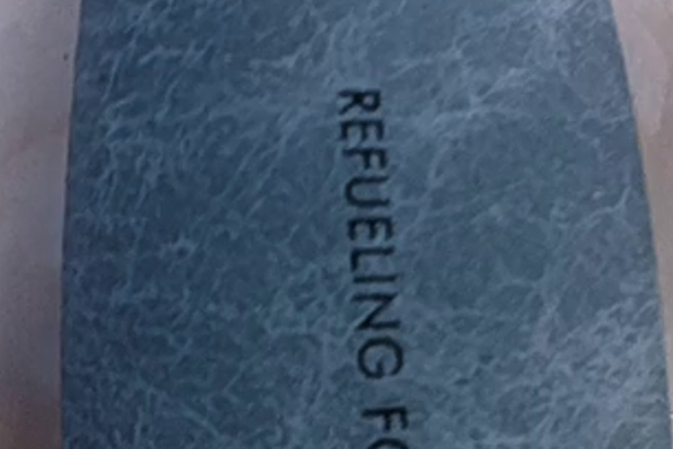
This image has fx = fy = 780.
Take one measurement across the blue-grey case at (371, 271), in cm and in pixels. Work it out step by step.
True size ≈ 6.4 cm
Edge pixels: (64, 271), (654, 271)
Apparent size = 654 - 64 = 590 px
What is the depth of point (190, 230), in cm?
8.0
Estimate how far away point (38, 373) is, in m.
0.109
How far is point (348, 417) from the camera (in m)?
0.075
